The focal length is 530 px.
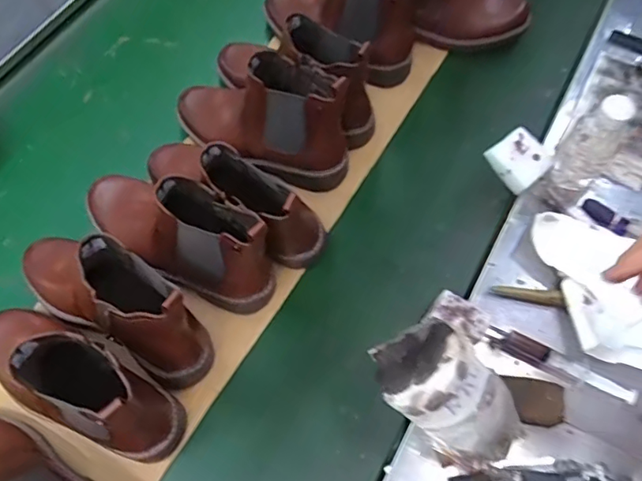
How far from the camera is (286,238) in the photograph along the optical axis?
1.984ft

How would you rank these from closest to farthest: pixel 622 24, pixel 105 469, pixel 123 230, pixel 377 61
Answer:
pixel 105 469 < pixel 123 230 < pixel 377 61 < pixel 622 24

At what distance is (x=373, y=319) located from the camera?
62.9cm

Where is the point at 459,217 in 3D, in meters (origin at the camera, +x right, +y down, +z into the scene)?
(0.181, -0.030, 0.693)

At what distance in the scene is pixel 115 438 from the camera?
503 mm

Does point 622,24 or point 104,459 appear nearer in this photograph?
point 104,459

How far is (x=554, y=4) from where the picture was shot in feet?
3.134

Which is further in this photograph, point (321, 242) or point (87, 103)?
point (87, 103)

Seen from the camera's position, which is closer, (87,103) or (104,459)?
(104,459)

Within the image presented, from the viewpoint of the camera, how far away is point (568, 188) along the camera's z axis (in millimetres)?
654

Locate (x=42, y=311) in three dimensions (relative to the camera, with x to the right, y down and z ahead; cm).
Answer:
(-32.0, 8.2, 61.3)

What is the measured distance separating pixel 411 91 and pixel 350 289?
0.318 meters

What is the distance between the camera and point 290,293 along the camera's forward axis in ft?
2.129

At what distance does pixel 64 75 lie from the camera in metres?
0.837

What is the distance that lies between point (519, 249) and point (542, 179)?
0.316 feet

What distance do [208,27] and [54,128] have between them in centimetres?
30.1

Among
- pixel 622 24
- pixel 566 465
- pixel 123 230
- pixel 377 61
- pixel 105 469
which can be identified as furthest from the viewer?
pixel 622 24

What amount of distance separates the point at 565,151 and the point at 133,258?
50.0 centimetres

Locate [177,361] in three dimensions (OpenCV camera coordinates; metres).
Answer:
(-0.143, 0.120, 0.530)

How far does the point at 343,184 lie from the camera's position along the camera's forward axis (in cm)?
71.5

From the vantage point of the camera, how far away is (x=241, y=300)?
598 millimetres

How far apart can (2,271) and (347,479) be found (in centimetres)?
49.0

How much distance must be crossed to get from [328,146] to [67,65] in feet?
1.579
